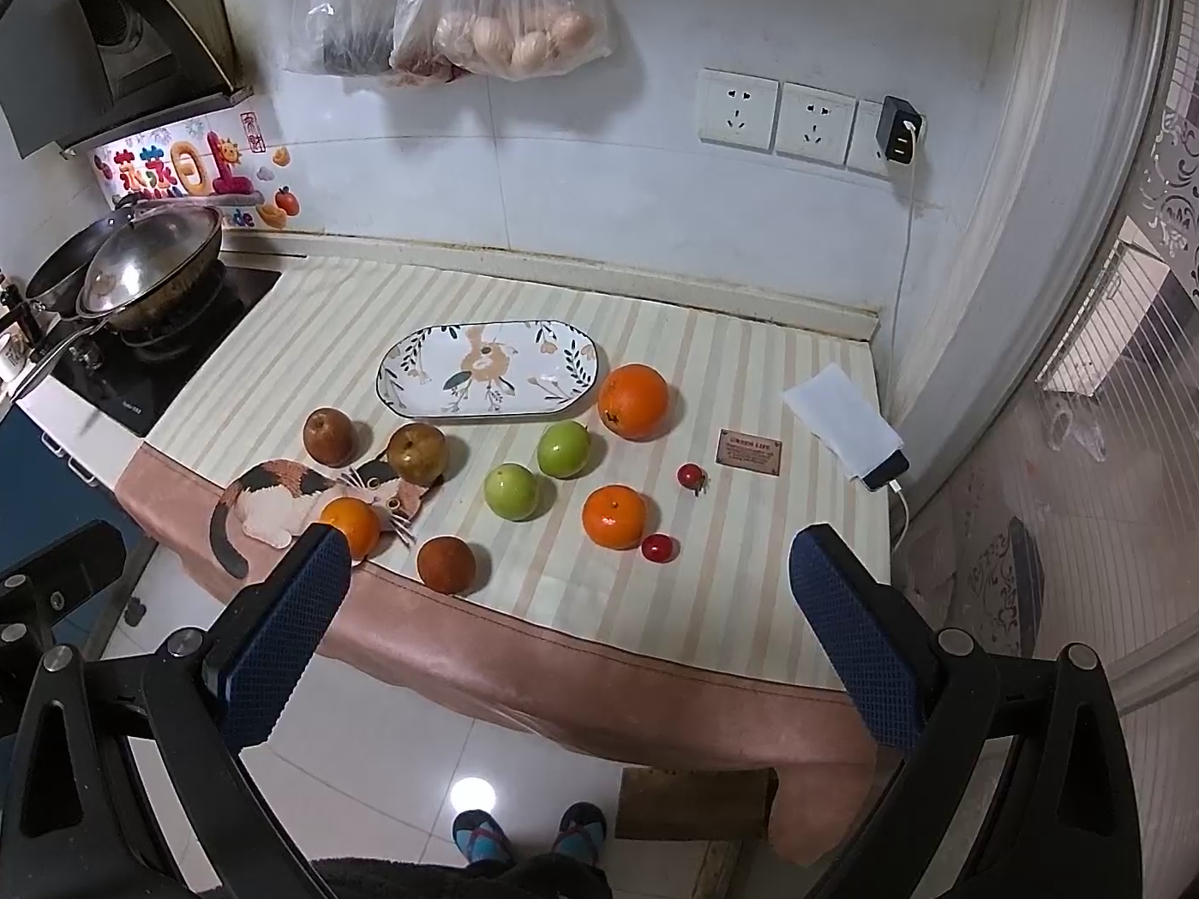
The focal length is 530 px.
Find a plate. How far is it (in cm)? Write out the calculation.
Location: (499, 368)
Edges: (377, 374), (597, 365)
Size in pixels = √((597 - 377)² + (374 - 365)²) = 220 px
Real size ≈ 28.1 cm
Depth = focal length × real size / size in pixels = 530 × 28.1 / 220 = 67.7 cm
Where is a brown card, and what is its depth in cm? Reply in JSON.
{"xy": [737, 450], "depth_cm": 57.6}
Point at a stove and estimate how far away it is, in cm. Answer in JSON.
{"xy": [133, 376], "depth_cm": 70.8}
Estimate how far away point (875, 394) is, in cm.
61.9
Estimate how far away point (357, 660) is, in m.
0.497
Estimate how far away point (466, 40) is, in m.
0.472
